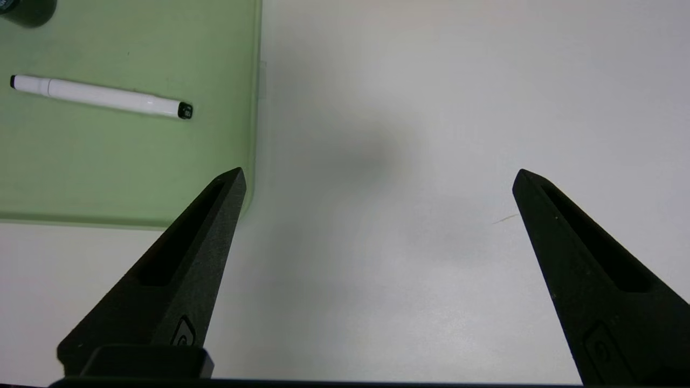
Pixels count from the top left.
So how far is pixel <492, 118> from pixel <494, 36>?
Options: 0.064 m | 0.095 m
0.064 m
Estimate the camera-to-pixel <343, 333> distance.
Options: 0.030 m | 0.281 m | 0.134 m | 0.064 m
0.281 m
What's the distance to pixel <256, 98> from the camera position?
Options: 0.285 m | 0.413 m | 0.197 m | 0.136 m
0.285 m
